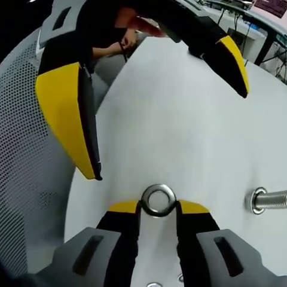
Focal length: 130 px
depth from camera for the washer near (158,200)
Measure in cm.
~12.2 centimetres.

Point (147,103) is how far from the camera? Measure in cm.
~17.0 centimetres.

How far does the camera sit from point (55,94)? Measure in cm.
~3.9 centimetres.

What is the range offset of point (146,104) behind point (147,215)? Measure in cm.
~5.2 centimetres.

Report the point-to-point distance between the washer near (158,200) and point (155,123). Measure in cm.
~9.2 centimetres.

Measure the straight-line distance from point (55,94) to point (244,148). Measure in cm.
~19.6 centimetres.

